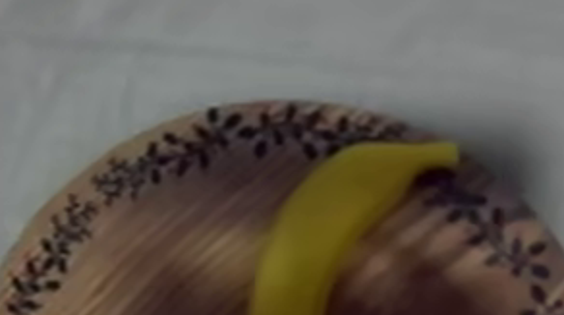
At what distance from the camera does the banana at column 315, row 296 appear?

29 centimetres

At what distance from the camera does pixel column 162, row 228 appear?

34 centimetres

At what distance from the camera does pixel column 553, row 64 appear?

34 centimetres

